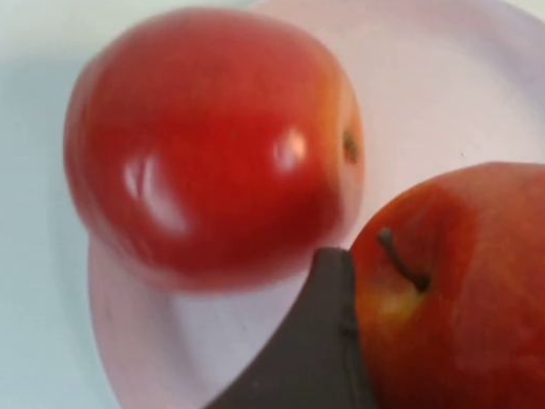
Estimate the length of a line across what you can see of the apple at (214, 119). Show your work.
Real size ≈ 7.3 cm
Edges: (214, 8), (214, 289)
Apparent size = 289 - 8 = 281 px
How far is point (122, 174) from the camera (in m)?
0.142
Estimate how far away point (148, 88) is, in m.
0.145
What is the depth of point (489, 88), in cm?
22.2
